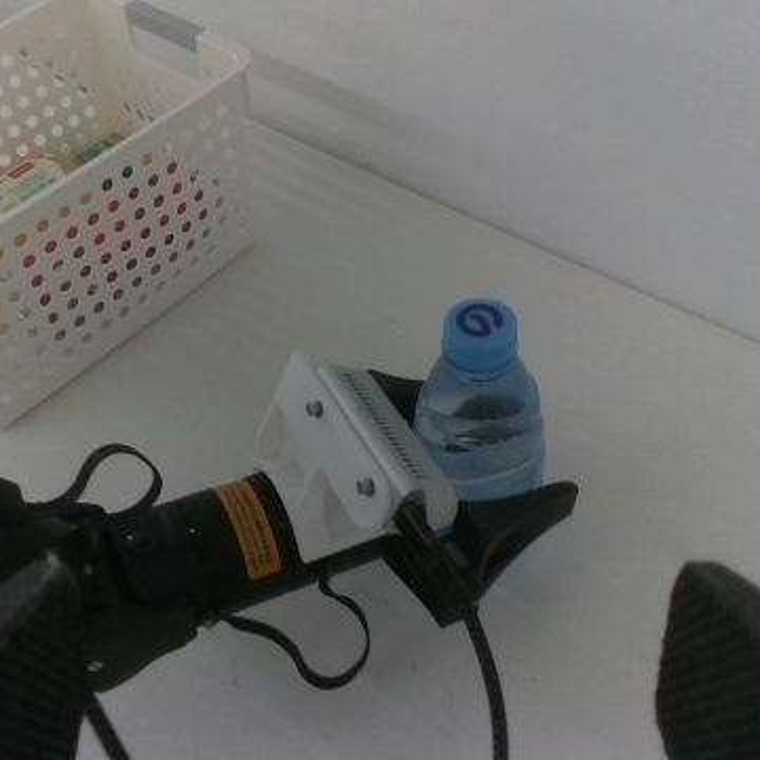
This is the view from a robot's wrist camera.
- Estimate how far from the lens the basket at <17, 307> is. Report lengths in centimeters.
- That's 55.3 centimeters.
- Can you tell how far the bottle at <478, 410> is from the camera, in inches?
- Somewhere near 16.8 inches.
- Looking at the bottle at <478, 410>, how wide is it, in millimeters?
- 56 millimeters
